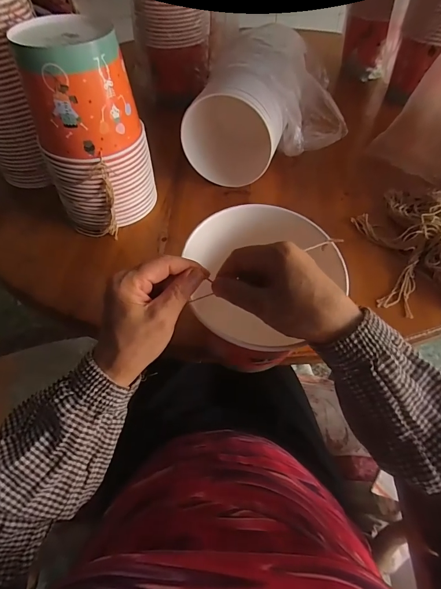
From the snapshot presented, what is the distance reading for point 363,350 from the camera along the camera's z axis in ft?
0.79

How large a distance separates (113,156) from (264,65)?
1.022 ft

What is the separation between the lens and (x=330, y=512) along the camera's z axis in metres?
0.35

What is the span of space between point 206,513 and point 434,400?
0.20m

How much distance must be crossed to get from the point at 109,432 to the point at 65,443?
37 mm

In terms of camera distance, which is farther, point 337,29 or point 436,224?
point 337,29

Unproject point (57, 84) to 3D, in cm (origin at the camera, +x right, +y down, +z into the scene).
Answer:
(-20.1, -25.8, 41.7)

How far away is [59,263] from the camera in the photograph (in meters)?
0.53

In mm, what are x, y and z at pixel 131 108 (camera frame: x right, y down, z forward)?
(-130, -269, 492)

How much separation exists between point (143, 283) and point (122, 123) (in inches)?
12.69

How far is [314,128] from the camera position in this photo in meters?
0.67

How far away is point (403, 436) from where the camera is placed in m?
0.24

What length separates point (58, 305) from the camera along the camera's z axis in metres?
0.49

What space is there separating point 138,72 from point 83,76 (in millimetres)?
508

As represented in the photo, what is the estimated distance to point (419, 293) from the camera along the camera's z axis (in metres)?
0.48

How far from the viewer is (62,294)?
1.626 ft

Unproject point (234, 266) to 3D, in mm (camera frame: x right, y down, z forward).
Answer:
(11, -23, 284)

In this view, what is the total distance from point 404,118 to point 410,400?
571mm

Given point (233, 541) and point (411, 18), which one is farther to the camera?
point (411, 18)

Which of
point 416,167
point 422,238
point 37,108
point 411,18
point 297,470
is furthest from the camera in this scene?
point 411,18

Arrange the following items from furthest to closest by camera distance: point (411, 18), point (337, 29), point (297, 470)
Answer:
1. point (337, 29)
2. point (411, 18)
3. point (297, 470)

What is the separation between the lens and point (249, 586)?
19.9cm

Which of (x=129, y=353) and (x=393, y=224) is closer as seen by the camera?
(x=129, y=353)
